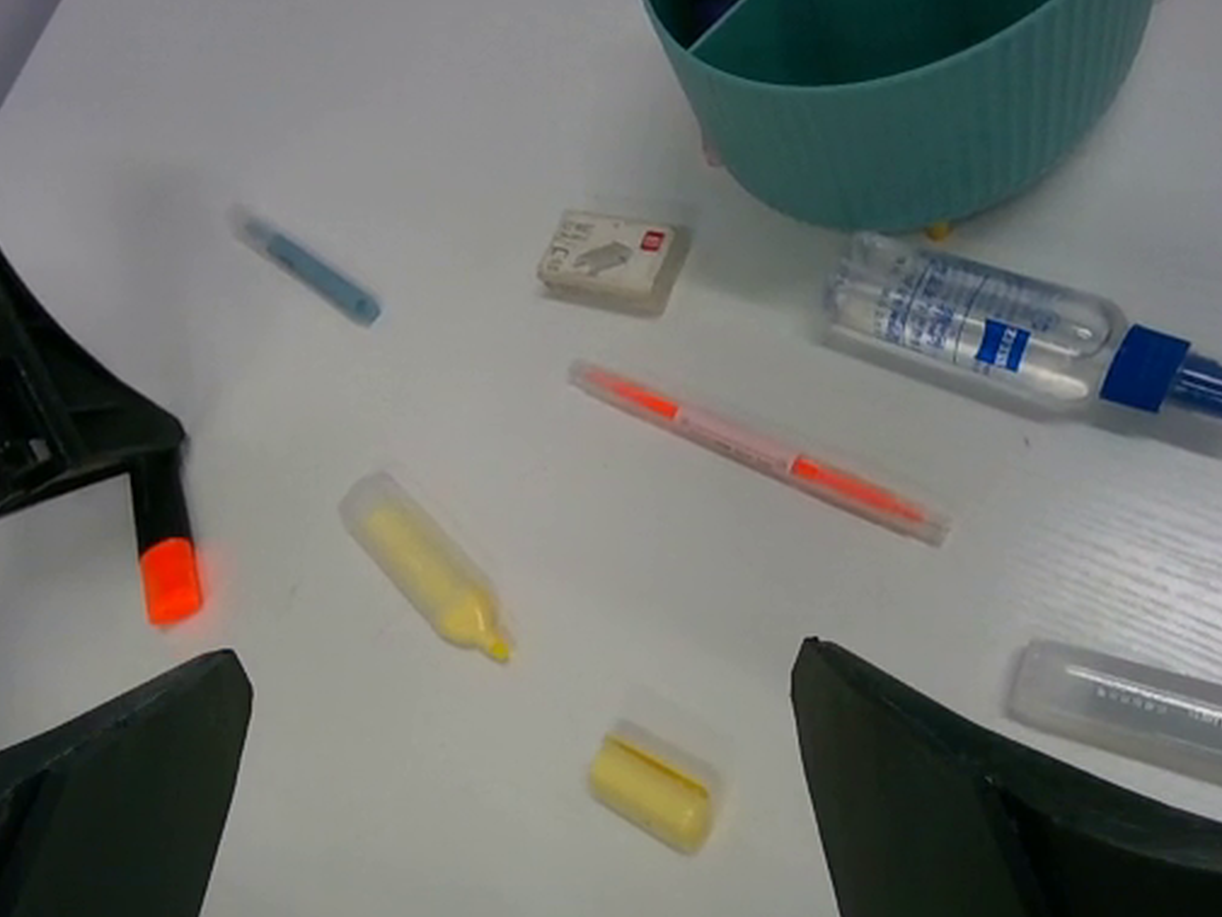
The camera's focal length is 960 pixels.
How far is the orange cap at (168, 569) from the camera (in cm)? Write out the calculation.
True size ≈ 3.7 cm
Endpoints: (164, 541), (177, 620)
Size in pixels = √((177 - 164)² + (620 - 541)²) = 80 px
Depth = focal length × true size / size in pixels = 960 × 3.7 / 80 = 44.4 cm
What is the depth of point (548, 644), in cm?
35.1
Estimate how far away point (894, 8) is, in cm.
27.7
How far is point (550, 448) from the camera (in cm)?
37.4
